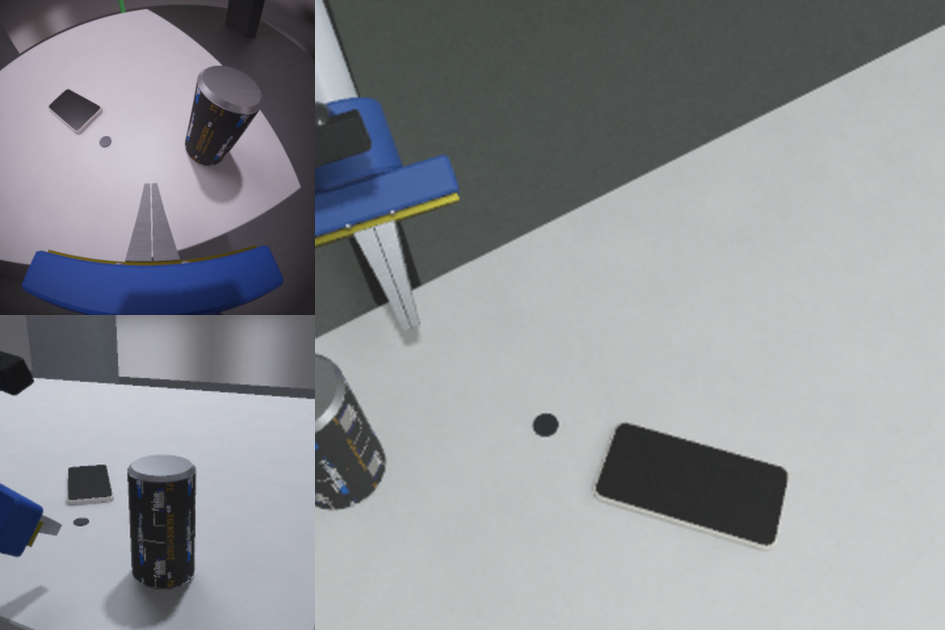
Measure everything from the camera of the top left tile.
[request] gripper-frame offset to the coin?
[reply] 7.1cm to the left; 0.7cm up; 10.6cm forward
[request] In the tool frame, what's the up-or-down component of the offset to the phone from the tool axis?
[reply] 5.2cm up
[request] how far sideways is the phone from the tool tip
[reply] 14.7cm to the left
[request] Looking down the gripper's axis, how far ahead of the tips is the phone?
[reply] 16.4cm
